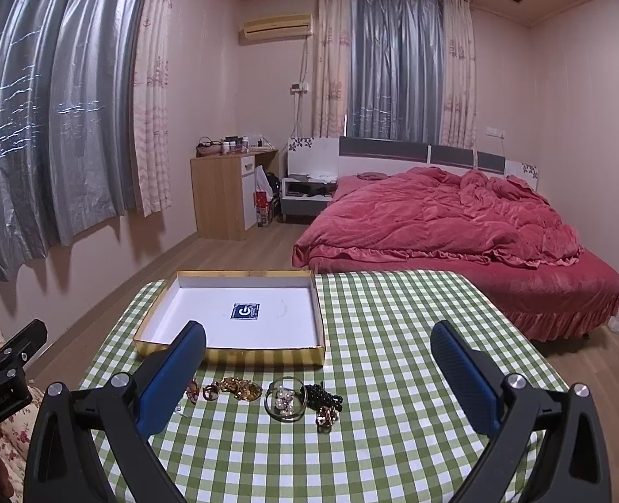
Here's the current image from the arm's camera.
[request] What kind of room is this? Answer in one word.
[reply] Bedroom
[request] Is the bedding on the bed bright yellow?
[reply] No, it's pinkish red.
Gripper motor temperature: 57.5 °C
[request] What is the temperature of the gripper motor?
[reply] 57.5 °C
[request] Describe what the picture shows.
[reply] Robot gripper arms reach over a table with a green and white checked cloth, holding an open shallow box and a row of jewellery, with a bed, a desk and curtained windows behind.
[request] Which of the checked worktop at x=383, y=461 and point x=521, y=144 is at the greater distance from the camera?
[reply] Point x=521, y=144
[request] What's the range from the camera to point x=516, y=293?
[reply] ~1.12 metres
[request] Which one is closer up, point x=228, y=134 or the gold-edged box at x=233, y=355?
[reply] The gold-edged box at x=233, y=355
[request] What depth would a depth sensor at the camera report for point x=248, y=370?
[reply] ~0.49 metres
